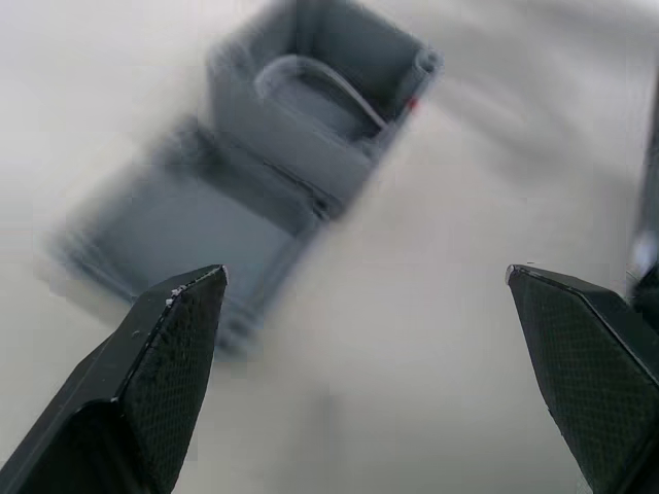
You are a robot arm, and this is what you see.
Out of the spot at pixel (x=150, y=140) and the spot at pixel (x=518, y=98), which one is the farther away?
spot at pixel (x=518, y=98)

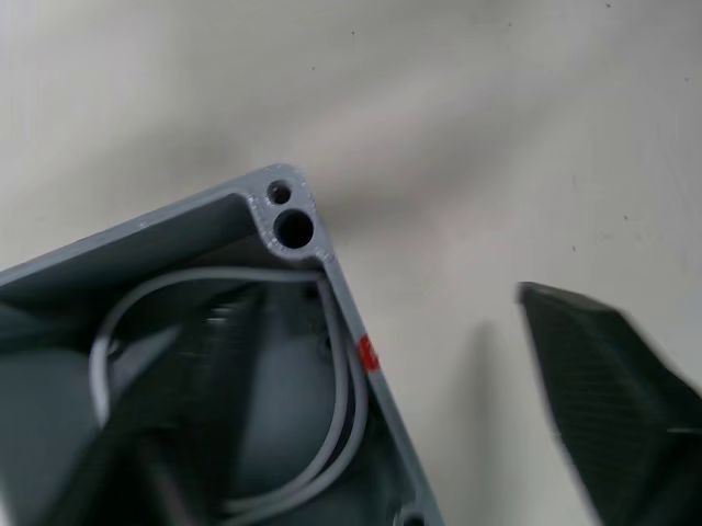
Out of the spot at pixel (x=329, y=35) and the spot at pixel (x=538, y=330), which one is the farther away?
spot at pixel (x=329, y=35)

